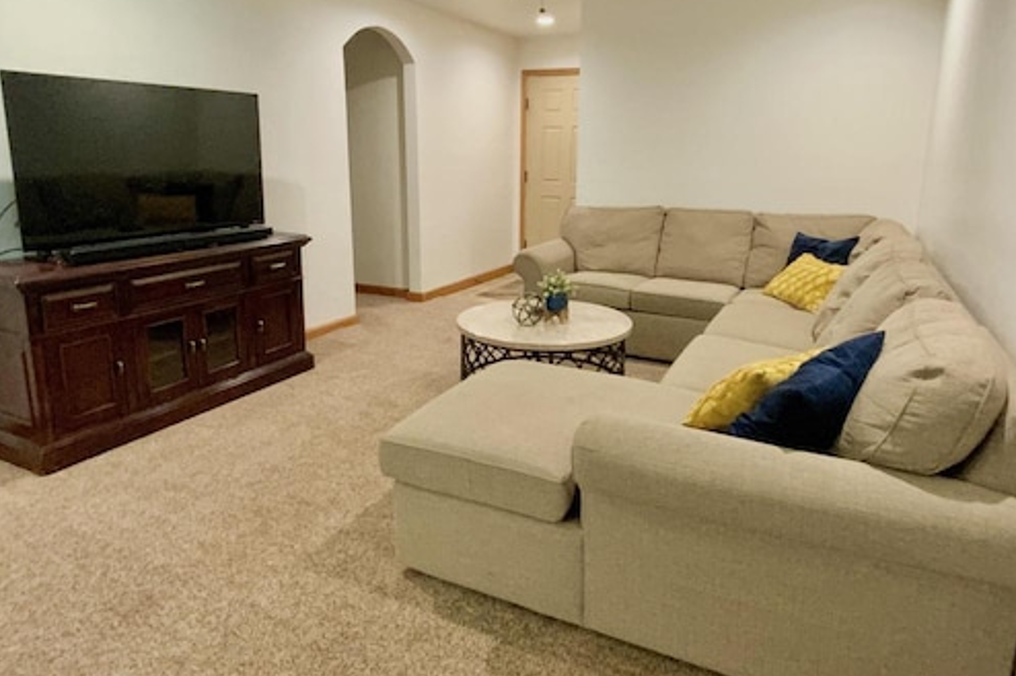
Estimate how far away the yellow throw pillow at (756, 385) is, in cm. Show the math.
Edges: (686, 425), (819, 352)
True size ≈ 39.3 cm
Size in pixels = √((819 − 686)² + (425 − 352)²) = 152 px
Focal length ≈ 630 px
Depth = focal length × true size / size in pixels = 630 × 39.3 / 152 = 162.9 cm
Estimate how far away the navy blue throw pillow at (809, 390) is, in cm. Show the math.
Edges: (759, 442), (884, 331)
True size ≈ 40.1 cm
Size in pixels = √((884 − 759)² + (442 − 331)²) = 167 px
Depth = focal length × true size / size in pixels = 630 × 40.1 / 167 = 151.3 cm
